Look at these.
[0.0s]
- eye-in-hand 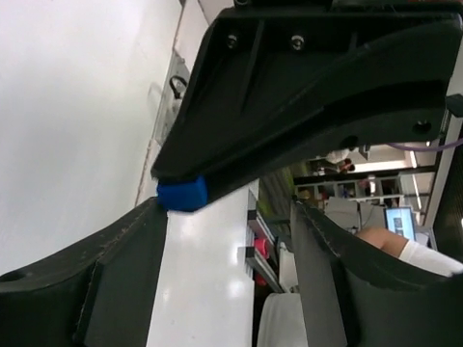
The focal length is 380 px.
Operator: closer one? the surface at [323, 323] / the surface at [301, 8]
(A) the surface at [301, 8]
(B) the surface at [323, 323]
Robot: B
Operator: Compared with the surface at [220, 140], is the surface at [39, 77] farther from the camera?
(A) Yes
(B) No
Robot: A
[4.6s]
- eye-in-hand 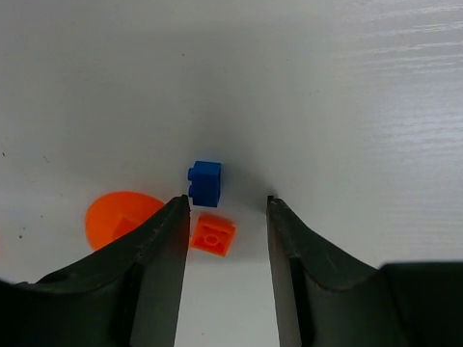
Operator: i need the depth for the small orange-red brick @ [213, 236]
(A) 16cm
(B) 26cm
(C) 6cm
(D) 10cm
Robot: A
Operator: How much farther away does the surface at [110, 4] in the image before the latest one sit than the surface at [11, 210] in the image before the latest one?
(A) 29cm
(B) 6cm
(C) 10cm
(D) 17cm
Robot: D
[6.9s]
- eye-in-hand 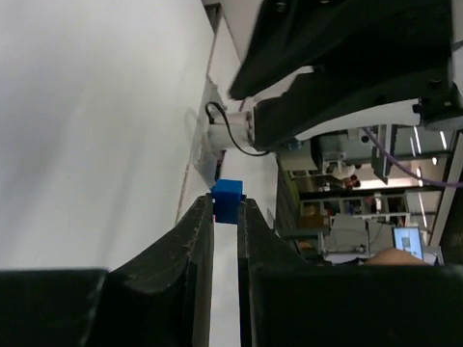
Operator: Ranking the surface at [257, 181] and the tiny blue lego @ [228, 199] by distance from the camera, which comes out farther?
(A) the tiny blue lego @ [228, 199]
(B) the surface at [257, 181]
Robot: B
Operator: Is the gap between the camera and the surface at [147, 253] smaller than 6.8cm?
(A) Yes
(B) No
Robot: B
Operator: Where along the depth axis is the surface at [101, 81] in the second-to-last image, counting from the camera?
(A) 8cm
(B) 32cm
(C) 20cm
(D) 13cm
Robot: D
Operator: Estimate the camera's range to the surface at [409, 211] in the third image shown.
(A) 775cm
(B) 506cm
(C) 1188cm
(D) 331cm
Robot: B
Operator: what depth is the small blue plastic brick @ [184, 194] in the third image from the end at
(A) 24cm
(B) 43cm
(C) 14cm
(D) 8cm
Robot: C
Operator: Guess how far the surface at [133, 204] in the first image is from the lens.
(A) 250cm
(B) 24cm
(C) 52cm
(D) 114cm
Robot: C
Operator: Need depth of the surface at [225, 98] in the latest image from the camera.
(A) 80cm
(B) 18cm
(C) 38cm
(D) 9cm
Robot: A
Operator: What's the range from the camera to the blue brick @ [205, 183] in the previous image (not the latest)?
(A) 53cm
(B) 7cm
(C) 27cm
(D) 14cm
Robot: D
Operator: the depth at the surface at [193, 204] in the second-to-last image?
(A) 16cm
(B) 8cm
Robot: A
